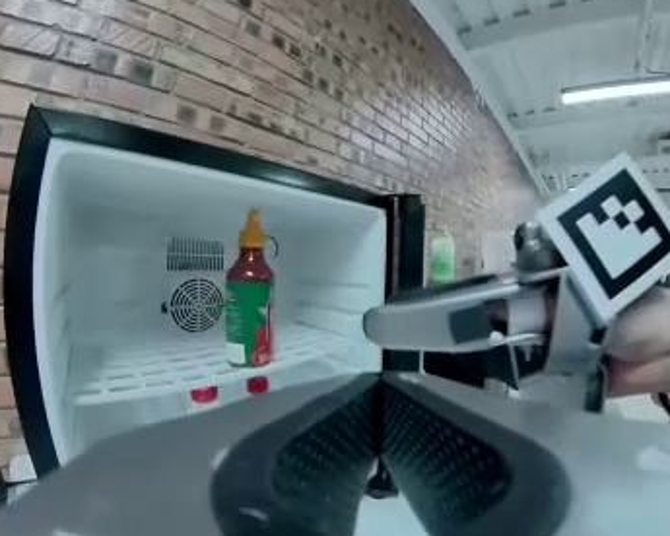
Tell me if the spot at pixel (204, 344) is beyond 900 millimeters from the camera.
No

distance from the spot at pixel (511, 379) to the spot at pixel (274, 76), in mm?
823

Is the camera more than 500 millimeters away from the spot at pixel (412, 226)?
No

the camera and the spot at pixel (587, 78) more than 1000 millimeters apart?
Yes

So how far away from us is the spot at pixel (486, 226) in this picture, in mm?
2024

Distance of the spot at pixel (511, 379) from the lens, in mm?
166

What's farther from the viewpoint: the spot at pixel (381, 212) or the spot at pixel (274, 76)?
spot at pixel (274, 76)

